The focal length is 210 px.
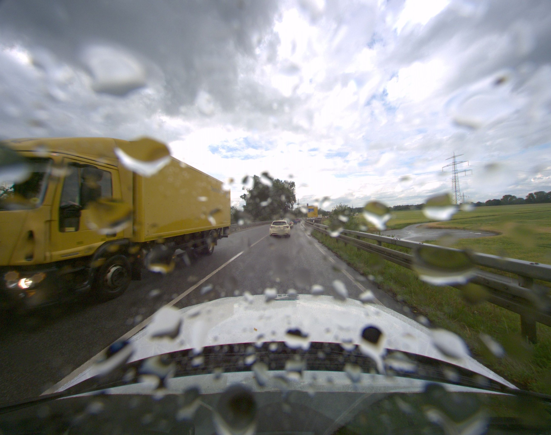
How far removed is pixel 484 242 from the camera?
2888cm

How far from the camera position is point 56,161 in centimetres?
430

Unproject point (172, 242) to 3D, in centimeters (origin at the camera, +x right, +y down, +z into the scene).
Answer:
(-303, 72, 587)

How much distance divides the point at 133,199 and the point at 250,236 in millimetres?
12968

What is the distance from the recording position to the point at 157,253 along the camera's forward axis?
538cm

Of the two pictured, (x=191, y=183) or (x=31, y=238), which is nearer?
(x=31, y=238)

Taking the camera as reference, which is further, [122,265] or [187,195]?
[187,195]

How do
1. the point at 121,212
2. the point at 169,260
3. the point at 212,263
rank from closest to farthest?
the point at 121,212 < the point at 169,260 < the point at 212,263

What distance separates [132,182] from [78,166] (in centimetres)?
109

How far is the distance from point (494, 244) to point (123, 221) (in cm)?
4019

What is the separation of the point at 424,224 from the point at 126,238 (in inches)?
3021

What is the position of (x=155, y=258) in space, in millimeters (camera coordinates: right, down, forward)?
(-3239, 1102, 5414)

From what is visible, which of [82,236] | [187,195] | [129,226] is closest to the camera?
[82,236]

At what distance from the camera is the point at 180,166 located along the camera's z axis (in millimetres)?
6235

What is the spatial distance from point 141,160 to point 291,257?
588cm

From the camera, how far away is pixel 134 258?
448cm

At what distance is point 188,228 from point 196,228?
0.50 meters

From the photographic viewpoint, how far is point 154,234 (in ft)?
17.4

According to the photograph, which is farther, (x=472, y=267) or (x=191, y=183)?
(x=472, y=267)

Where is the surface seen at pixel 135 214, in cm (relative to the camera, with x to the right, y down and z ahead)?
(-327, -3, 468)

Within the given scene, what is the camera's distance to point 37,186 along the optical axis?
4.49m

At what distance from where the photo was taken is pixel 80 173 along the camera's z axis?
161 inches

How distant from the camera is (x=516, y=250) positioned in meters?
23.1
